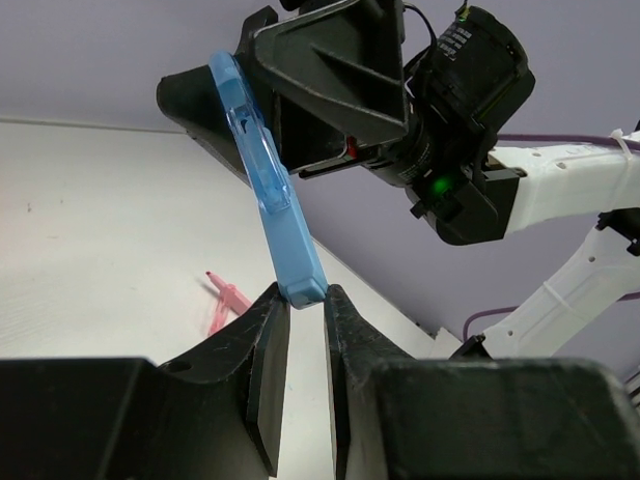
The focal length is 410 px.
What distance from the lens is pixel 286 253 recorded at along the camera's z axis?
128mm

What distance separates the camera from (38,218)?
0.471 meters

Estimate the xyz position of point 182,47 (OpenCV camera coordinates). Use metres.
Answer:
(-0.268, -0.375, 0.791)

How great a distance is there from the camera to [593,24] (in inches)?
23.76

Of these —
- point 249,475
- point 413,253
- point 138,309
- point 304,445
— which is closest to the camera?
point 249,475

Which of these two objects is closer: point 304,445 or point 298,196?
point 304,445

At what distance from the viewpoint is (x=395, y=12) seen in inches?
7.74

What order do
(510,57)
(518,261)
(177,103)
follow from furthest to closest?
(518,261)
(510,57)
(177,103)

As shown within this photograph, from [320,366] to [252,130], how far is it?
9.0cm

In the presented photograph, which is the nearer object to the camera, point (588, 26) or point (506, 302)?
point (588, 26)

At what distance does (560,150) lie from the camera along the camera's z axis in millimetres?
339

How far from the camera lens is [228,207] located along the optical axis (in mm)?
749

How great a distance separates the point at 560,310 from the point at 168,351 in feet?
1.387

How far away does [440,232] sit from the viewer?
1.005 feet

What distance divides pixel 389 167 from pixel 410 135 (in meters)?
0.025

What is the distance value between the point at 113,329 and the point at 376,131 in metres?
0.353

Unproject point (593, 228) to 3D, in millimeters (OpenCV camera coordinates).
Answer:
(296, -12, 433)

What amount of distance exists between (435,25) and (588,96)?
10.77 inches

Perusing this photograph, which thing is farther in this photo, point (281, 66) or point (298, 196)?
point (298, 196)

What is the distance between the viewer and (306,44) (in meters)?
0.159

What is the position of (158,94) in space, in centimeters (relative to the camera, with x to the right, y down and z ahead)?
(-6.3, -5.7, 15.9)

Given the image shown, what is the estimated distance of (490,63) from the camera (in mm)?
250

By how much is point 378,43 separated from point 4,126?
612 millimetres
